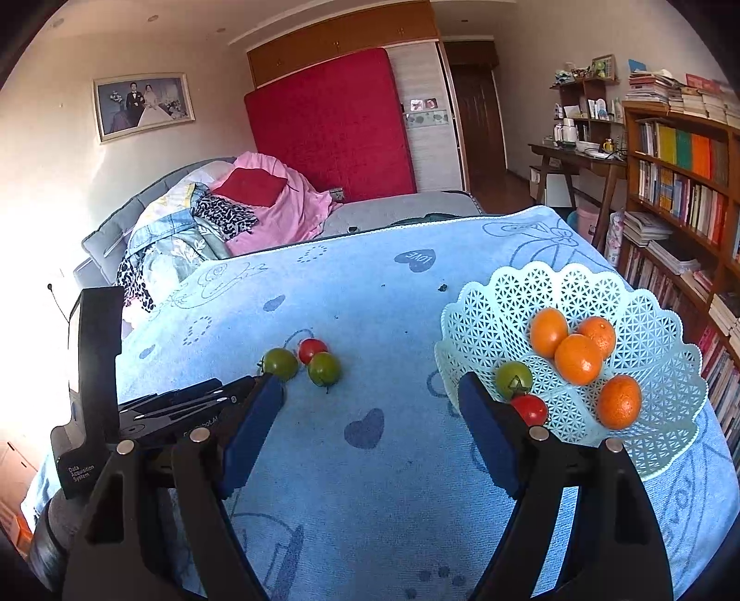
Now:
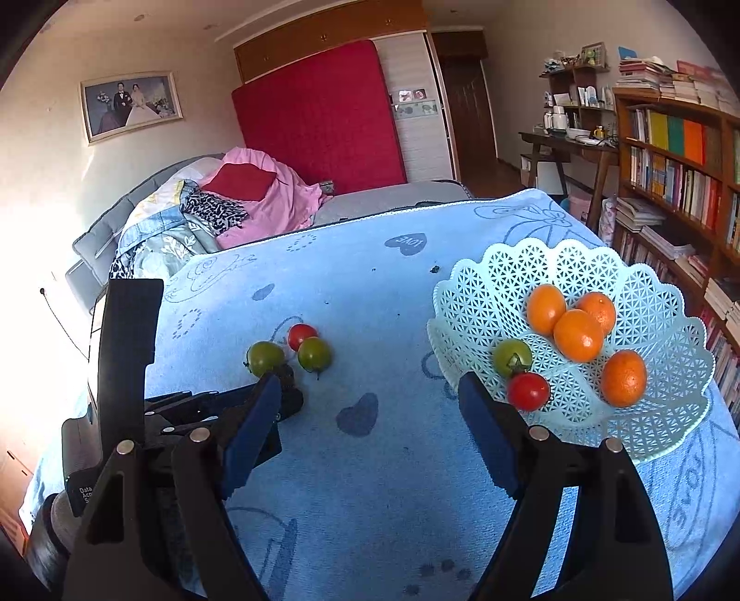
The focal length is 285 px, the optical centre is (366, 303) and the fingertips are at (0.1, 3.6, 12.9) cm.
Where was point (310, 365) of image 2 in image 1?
[320, 379]
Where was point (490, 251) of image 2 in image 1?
[497, 274]
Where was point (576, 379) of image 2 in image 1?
[573, 401]
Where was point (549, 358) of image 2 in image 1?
[549, 379]
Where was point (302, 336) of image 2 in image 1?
[312, 350]
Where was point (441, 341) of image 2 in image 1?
[447, 362]
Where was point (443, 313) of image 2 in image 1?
[450, 335]
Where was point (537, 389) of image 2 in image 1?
[535, 411]
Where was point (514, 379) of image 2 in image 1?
[514, 400]
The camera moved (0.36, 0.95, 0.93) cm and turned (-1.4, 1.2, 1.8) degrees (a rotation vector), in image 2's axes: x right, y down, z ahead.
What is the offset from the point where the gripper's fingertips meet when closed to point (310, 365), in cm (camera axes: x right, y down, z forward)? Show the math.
In image 1: (320, 379)
Lens distortion: small
Corrected for the turn = (320, 379) rotated by (1.4, -1.2, -1.8) degrees = (316, 373)
Disparity in y = 373 − 365 = 8 px, too small to triangulate
Depth ≈ 22.9 cm
Right of the camera ≈ -4.6 cm
Down from the camera ≈ 5.2 cm
From the fingertips = (right, down, depth) − fingertips = (-4.6, 5.2, 22.9) − (0.1, 3.6, 12.9) = (-4.7, 1.6, 10.0) cm
Between the fingers? no
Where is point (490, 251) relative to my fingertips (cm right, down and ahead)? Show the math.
In image 1: (497, 274)
Lens distortion: too large to triangulate
Depth ≈ 22.6 cm
Right of the camera ≈ 10.6 cm
Down from the camera ≈ -4.4 cm
From the fingertips = (right, down, depth) − fingertips = (10.6, -4.4, 22.6) − (0.1, 3.6, 12.9) = (10.5, -8.0, 9.7) cm
Between the fingers? no
